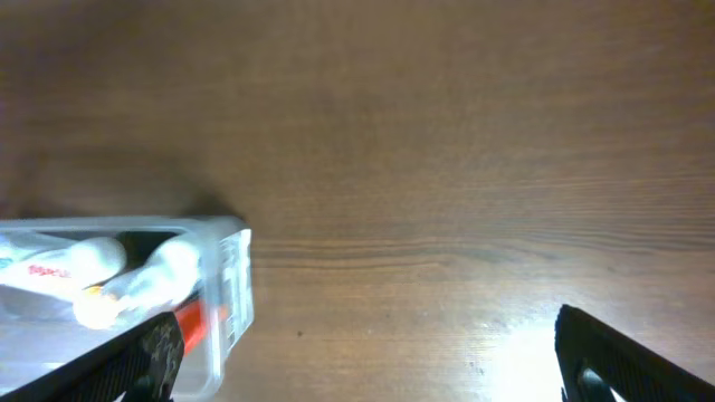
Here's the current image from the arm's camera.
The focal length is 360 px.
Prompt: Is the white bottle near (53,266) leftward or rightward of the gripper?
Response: It's left for the white bottle near (53,266).

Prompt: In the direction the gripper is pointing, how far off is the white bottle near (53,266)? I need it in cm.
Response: Estimated 20.4 cm.

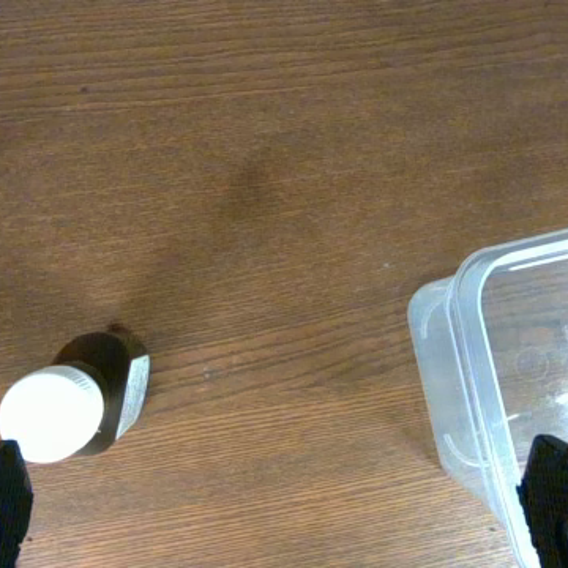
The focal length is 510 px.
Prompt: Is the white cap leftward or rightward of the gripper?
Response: It's left for the white cap.

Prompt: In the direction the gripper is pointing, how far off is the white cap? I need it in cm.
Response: Estimated 6.1 cm.

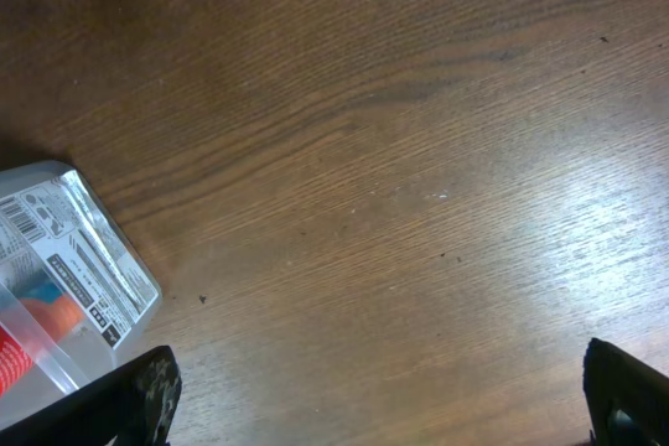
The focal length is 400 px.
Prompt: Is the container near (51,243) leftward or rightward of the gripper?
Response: It's left for the container.

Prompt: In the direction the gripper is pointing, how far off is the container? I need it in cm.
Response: Estimated 10.2 cm.

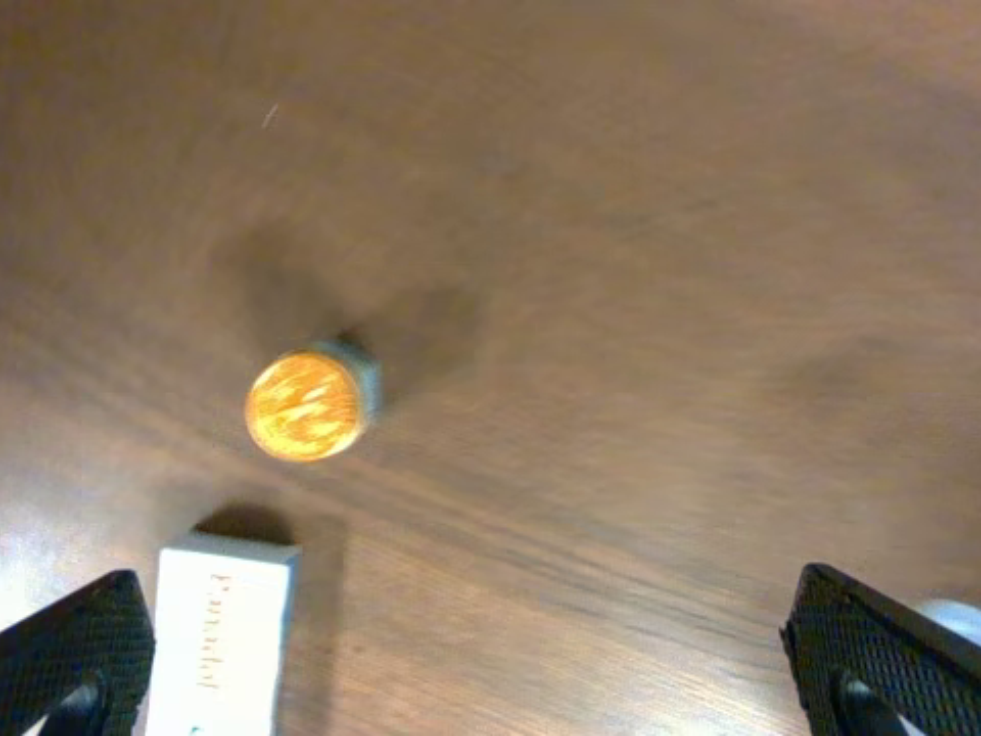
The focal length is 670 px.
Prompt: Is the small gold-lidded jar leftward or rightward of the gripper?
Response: It's left for the small gold-lidded jar.

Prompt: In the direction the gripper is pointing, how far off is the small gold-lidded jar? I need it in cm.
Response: Estimated 13.5 cm.

